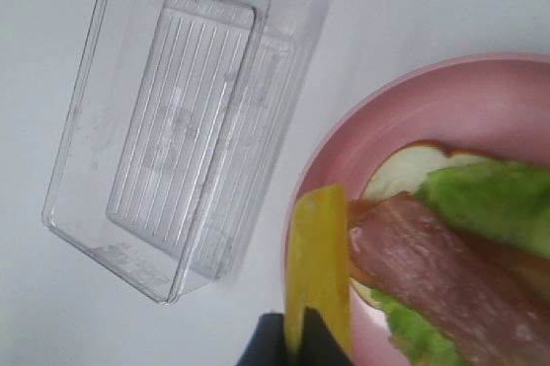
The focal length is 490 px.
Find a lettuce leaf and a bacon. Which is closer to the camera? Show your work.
Lettuce leaf: pixel (431, 352), depth: about 24.7 cm
Bacon: pixel (511, 339), depth: about 22.3 cm
Depths: 22.3 < 24.7
Closer to the camera: bacon
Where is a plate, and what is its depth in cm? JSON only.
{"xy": [522, 108], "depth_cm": 24.2}
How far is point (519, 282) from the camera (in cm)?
22.3
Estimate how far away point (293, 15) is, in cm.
31.8
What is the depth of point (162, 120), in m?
0.371
